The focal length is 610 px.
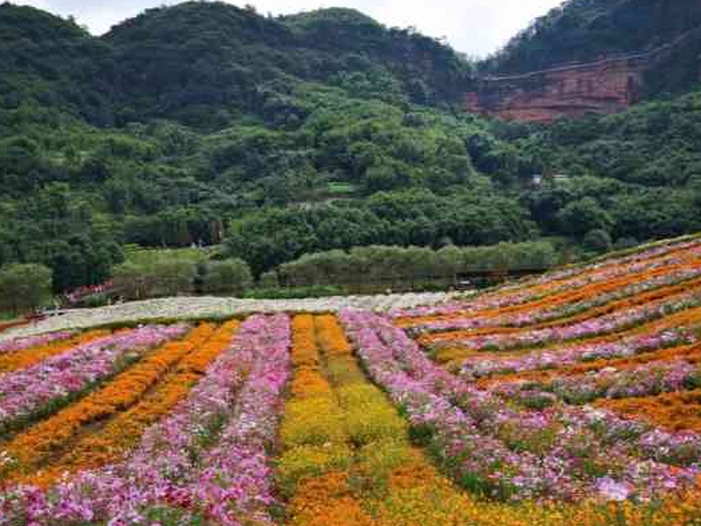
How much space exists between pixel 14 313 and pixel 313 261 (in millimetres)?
28318

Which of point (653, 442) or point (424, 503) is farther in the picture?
point (653, 442)

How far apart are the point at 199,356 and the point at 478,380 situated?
11515 mm

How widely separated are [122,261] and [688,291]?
2681 inches

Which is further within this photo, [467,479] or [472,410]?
[472,410]

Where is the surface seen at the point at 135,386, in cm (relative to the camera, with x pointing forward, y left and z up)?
(2054, 718, -411)

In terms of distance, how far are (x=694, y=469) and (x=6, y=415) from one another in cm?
1639

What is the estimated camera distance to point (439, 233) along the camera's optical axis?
262 feet

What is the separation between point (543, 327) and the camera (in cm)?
2663

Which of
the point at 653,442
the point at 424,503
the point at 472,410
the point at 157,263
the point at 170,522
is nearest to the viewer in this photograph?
the point at 170,522

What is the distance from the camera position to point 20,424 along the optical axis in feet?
56.1

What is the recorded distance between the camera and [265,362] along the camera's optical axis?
79.1 feet

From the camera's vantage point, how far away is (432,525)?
9054mm

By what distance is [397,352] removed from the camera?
25.0 m

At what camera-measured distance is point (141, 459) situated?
13035 millimetres

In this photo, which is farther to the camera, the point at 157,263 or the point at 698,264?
the point at 157,263

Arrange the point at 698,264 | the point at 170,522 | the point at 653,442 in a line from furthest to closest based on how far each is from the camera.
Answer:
the point at 698,264, the point at 653,442, the point at 170,522

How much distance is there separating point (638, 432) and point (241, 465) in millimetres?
8338

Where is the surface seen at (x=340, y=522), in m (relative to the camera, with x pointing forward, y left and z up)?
(9.81, 0.16, -4.11)

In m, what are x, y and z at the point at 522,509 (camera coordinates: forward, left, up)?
(9.59, -2.65, -3.80)

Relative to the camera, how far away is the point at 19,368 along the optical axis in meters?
22.5

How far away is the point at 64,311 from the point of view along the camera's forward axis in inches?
2018

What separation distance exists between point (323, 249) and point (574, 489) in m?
66.1
